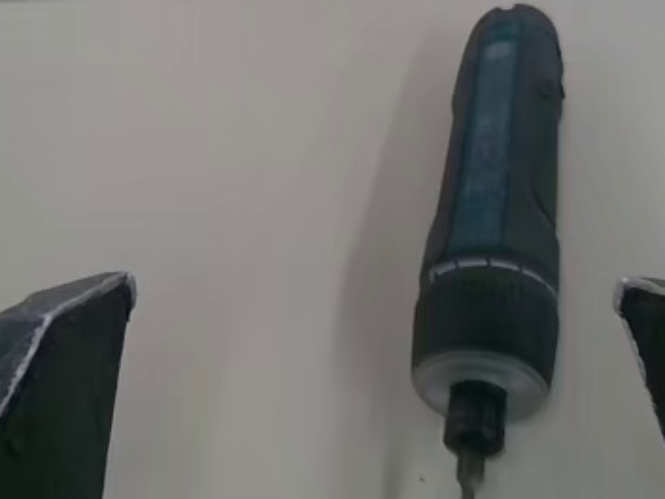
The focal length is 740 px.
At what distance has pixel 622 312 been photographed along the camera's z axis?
0.341 feet

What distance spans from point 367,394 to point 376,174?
0.291ft

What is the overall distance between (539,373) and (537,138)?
0.270 ft

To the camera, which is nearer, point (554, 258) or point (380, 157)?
point (554, 258)

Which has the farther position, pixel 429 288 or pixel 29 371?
pixel 429 288

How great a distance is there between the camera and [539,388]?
179mm

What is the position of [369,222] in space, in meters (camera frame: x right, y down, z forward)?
(0.012, -0.009, 0.249)

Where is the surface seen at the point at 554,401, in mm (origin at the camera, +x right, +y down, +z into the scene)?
(59, 40, 199)

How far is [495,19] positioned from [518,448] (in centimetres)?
16.2

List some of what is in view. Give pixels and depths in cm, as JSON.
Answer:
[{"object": "electric screwdriver", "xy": [494, 218], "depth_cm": 20.2}]

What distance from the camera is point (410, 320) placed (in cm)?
22.2

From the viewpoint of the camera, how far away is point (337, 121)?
0.28 meters

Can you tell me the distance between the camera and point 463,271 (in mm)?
191

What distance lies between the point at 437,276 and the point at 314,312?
0.05 m

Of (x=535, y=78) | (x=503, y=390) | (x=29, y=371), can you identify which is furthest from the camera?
(x=535, y=78)

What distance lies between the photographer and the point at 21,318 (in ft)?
0.25

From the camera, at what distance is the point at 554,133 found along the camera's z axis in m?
0.24

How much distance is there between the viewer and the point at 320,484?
0.19 meters
